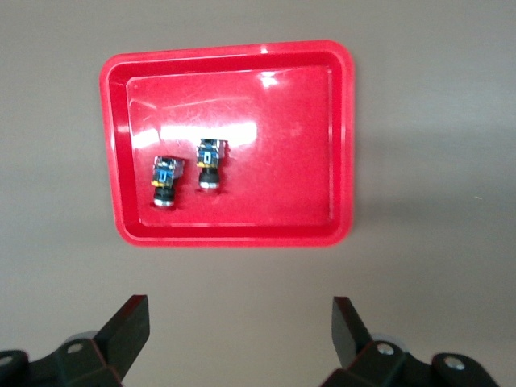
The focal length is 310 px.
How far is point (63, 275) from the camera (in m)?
0.503
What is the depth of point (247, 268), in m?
0.472
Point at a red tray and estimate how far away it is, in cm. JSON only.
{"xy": [278, 100], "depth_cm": 42.4}
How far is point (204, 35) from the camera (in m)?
0.419
